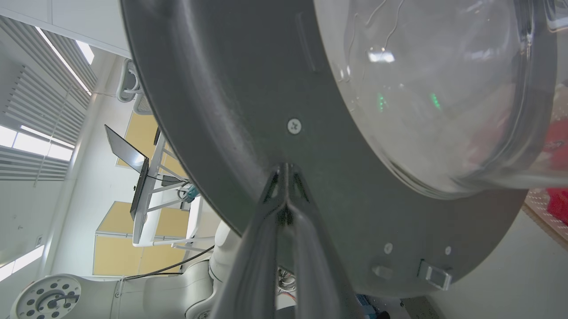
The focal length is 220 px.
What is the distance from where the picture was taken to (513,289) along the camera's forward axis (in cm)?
42.0

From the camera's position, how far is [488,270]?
473 millimetres
